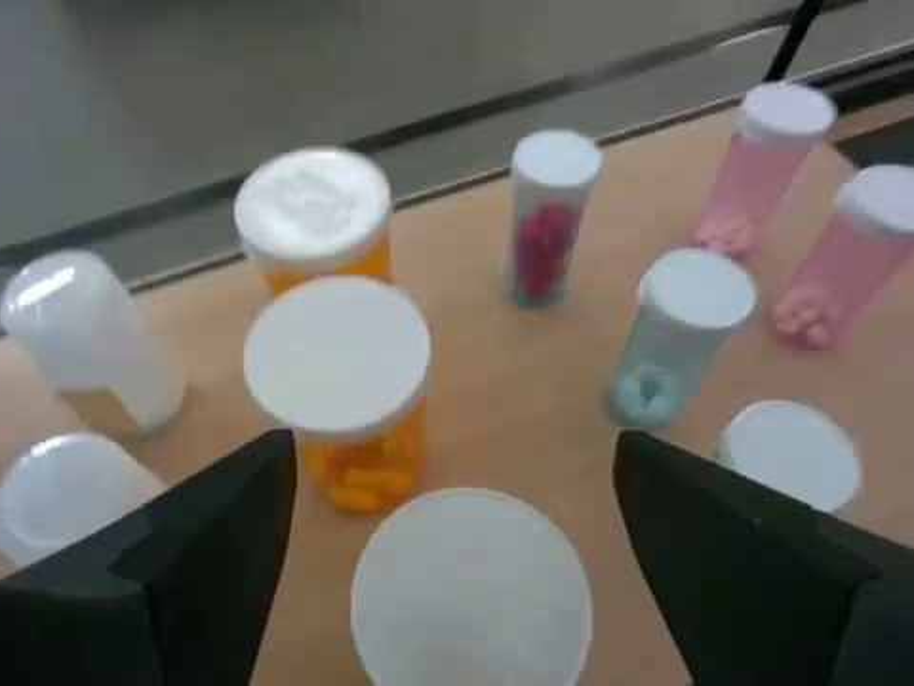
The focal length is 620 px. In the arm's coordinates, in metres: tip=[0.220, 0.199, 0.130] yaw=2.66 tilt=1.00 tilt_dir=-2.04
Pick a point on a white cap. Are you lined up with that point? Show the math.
White cap: at (339, 336)
Where the gripper would land if lowered vertically: (442, 593)
Gap right in the picture ≈ -0.026 m
Gap up in the picture ≈ 0.041 m
Picture right, in the arm's axes = (cos(yaw), sin(yaw)) = (cos(2.66), sin(2.66)) = (-0.886, 0.463)
Picture up, in the arm's axes = (-sin(yaw), cos(yaw)) = (-0.463, -0.886)
Move = gap right × picture right + gap up × picture up = -0.026 × (-0.886, 0.463) + 0.041 × (-0.463, -0.886) = (0.004, -0.048) m
Target = tip + move = (0.220, 0.199) + (0.004, -0.048) = (0.224, 0.151) m
Distance to move = √(0.004² + (-0.048)²) = 0.048 m
Lined up (within 0.02 m)? 0.048 ≥ 0.02, so no
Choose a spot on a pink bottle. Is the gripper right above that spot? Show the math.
Pink bottle: at (897, 202)
Where the gripper would land if lowered vertically: (442, 593)
Gap right in the picture ≈ 0.125 m
Gap up in the picture ≈ 0.081 m
Picture right, in the arm's axes = (cos(yaw), sin(yaw)) = (cos(2.66), sin(2.66)) = (-0.886, 0.463)
Picture up, in the arm's axes = (-sin(yaw), cos(yaw)) = (-0.463, -0.886)
Move = gap right × picture right + gap up × picture up = 0.125 × (-0.886, 0.463) + 0.081 × (-0.463, -0.886) = (-0.148, -0.014) m
Target = tip + move = (0.220, 0.199) + (-0.148, -0.014) = (0.072, 0.185) m
Distance to move = √((-0.148)² + (-0.014)²) = 0.149 m
Lined up (within 0.02 m)? 0.149 ≥ 0.02, so no
